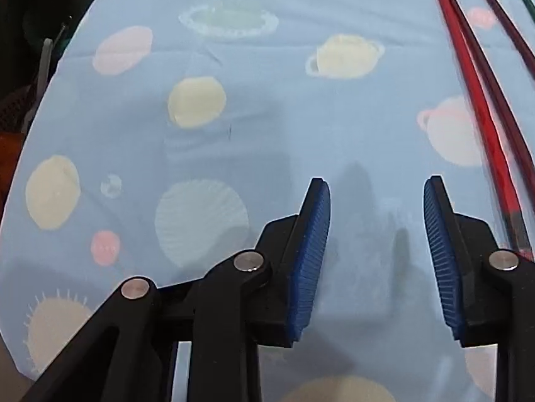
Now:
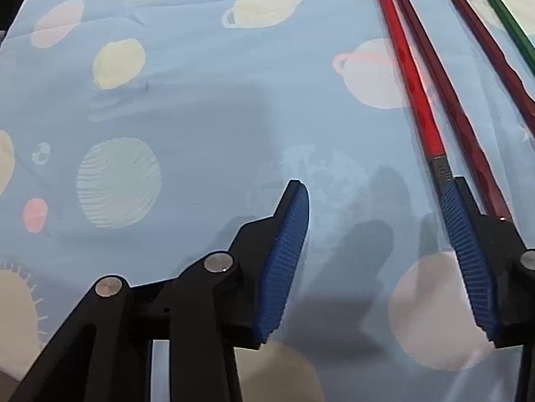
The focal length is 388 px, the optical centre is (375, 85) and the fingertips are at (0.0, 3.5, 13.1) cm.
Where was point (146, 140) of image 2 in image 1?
[232, 185]
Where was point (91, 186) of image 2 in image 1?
[170, 225]
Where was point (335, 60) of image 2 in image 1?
[419, 115]
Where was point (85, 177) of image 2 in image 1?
[164, 216]
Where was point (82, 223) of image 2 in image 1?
[160, 261]
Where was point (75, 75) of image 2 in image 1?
[146, 108]
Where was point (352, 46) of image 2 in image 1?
[434, 102]
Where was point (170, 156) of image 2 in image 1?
[257, 203]
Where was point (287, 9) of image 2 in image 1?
[370, 61]
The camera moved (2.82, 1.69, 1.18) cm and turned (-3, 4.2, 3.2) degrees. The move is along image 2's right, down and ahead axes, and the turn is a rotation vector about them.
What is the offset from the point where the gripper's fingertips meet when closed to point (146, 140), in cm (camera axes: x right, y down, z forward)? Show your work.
Same point in image 1: (232, 185)
Lens distortion: too large to triangulate
Depth by eye: about 15.8 cm
Right of the camera: about -10.8 cm
Down from the camera: about 2.6 cm
From the fingertips = (right, down, depth) - fingertips = (-10.8, 2.6, 15.8) - (0.0, 3.5, 13.1) = (-10.8, -0.9, 2.7) cm
Between the fingers? no
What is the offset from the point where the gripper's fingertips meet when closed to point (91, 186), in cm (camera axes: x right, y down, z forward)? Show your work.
Same point in image 1: (170, 225)
Lens distortion: too large to triangulate
Depth by eye: about 14.2 cm
Right of the camera: about -13.4 cm
Down from the camera: about 4.7 cm
From the fingertips = (right, down, depth) - fingertips = (-13.4, 4.7, 14.2) - (0.0, 3.5, 13.1) = (-13.4, 1.2, 1.1) cm
Between the fingers? no
